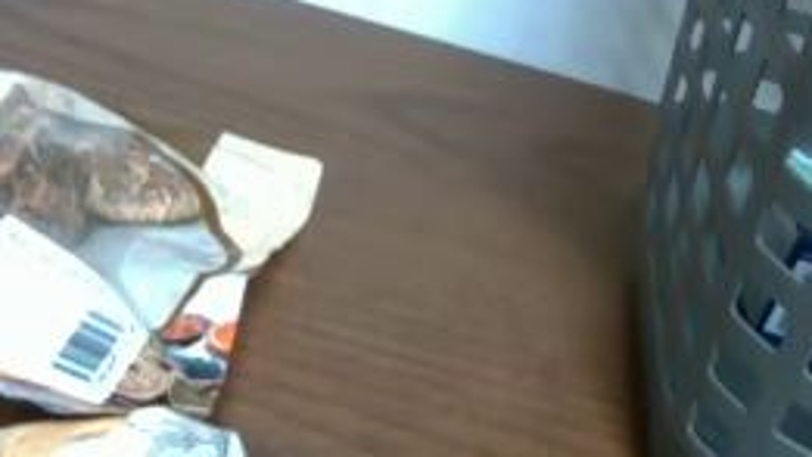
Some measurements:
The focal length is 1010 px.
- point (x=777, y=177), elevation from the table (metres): 0.133
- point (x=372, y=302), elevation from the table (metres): 0.000
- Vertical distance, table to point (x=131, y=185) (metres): 0.026
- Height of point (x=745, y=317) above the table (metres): 0.092
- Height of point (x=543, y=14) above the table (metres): 0.031
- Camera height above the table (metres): 0.233
